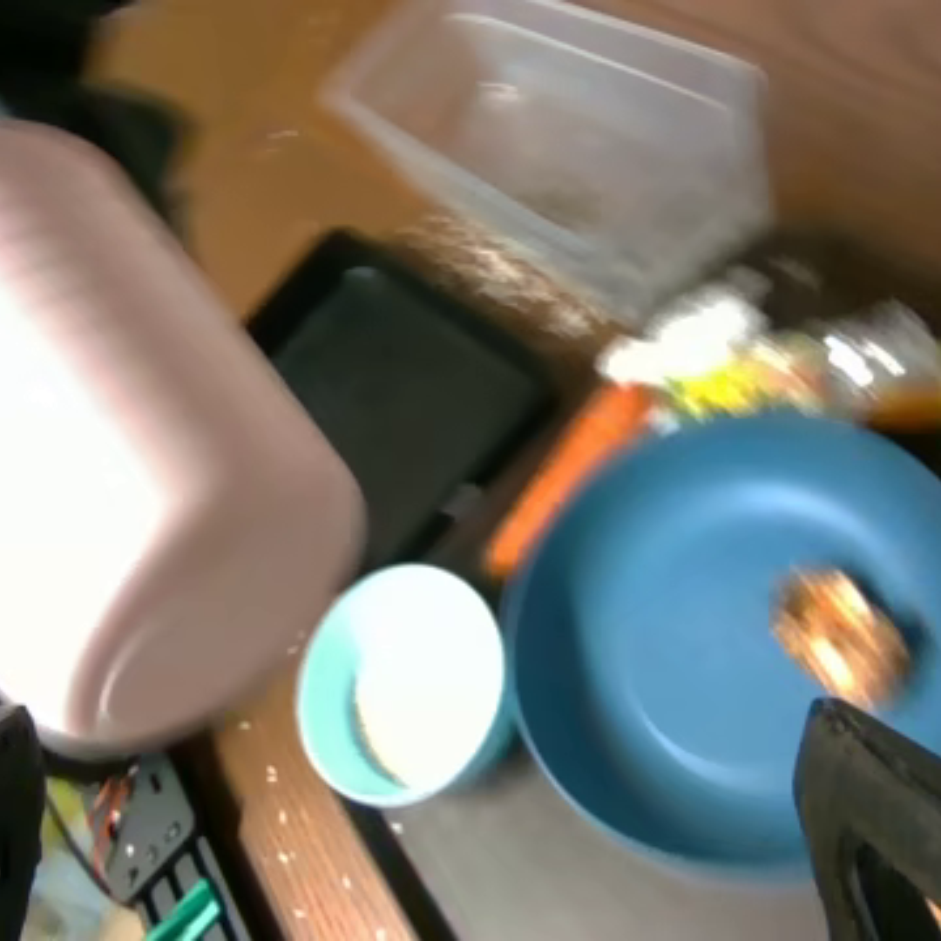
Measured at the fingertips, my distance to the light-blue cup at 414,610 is 37.2 cm.
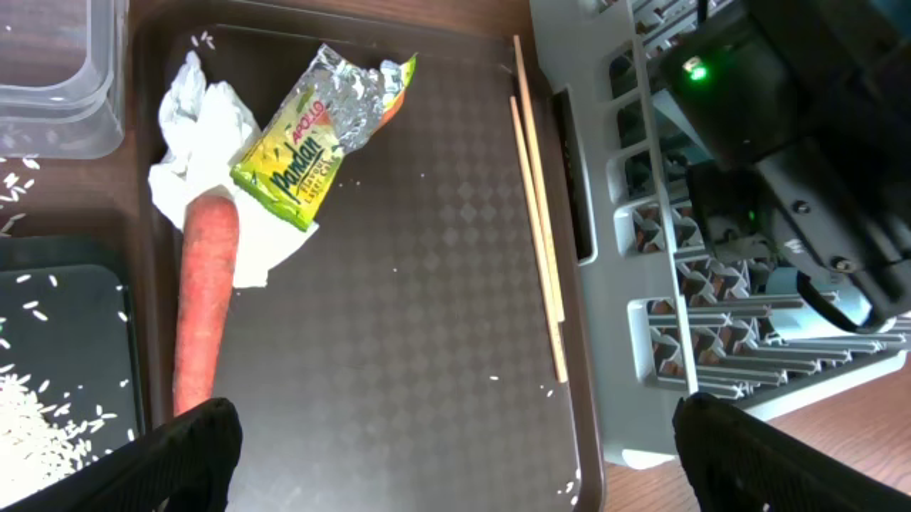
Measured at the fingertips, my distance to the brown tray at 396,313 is 23.0 cm.
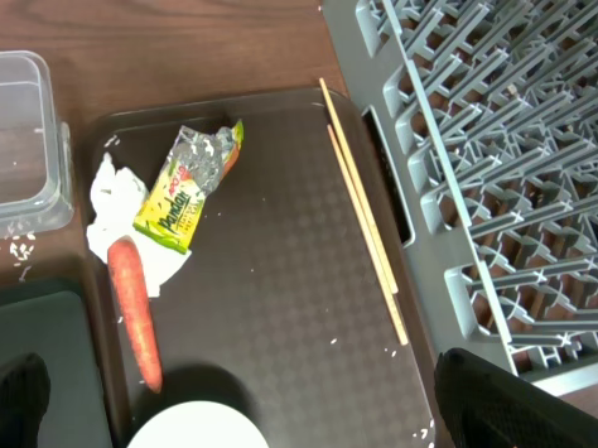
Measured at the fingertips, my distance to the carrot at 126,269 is 27.9 cm.
